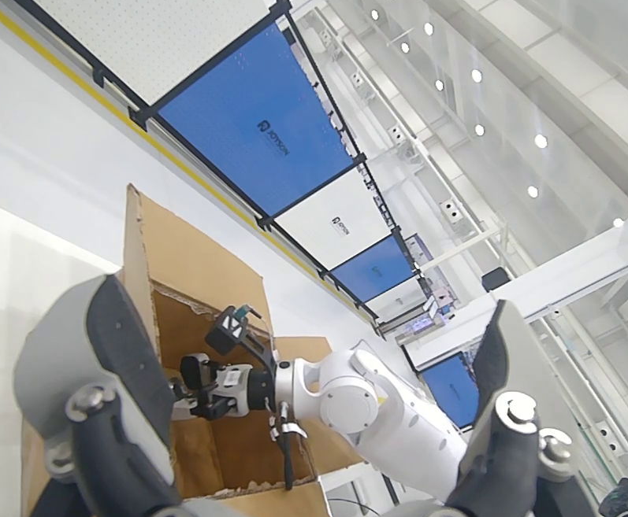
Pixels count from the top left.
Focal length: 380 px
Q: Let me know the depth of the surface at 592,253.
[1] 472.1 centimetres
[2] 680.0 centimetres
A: [1] 472.1 centimetres
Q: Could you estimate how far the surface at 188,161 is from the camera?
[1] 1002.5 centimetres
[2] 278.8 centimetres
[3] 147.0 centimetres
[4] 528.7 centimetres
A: [2] 278.8 centimetres
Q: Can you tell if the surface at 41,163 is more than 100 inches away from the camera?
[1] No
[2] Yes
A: [1] No
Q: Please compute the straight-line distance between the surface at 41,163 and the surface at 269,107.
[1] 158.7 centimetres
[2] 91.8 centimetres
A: [1] 158.7 centimetres
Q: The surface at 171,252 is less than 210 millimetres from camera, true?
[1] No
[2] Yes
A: [1] No
